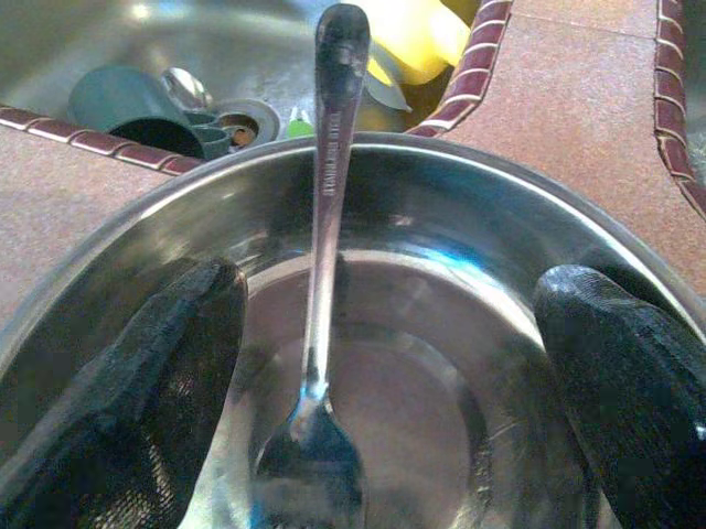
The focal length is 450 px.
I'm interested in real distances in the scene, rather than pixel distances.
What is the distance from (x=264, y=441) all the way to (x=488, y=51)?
7.00 inches

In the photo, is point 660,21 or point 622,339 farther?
point 660,21

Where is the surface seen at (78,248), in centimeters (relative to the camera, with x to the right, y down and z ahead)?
(-6.1, -0.2, 9.8)

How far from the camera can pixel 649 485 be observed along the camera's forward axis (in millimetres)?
65

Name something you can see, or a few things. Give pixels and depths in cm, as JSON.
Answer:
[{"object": "metal utensil", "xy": [325, 209], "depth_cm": 10.9}]

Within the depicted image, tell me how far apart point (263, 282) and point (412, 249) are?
0.148 ft

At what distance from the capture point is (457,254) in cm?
12.9

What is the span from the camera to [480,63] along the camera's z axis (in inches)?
7.40

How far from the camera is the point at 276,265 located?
0.130 m

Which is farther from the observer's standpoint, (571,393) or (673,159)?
(673,159)

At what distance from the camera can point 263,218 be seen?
4.79 inches

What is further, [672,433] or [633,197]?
[633,197]

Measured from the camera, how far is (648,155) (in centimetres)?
15.5

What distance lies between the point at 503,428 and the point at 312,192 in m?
0.081

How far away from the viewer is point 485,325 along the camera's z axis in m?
0.126

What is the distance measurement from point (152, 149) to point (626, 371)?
161mm

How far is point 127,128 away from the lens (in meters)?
0.298

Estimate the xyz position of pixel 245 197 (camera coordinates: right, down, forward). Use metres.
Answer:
(-0.028, -0.016, 0.115)
